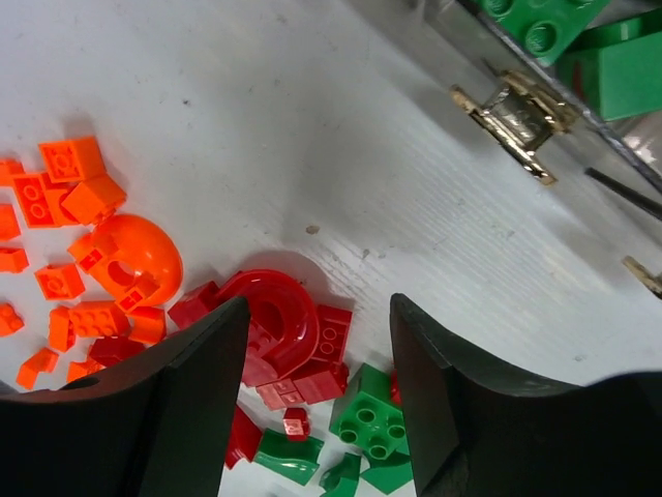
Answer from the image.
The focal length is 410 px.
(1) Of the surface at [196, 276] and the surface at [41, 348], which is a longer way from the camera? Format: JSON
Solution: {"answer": "surface at [41, 348]"}
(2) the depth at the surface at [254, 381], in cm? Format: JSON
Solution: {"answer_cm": 19.4}
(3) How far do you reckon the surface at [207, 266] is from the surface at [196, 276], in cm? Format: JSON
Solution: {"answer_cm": 0.9}
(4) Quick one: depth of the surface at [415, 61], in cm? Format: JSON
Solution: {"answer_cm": 14.1}
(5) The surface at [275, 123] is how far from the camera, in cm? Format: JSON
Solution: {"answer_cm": 15.7}
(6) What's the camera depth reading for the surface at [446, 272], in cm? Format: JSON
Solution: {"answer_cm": 17.2}
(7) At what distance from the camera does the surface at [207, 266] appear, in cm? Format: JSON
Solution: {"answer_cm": 18.9}
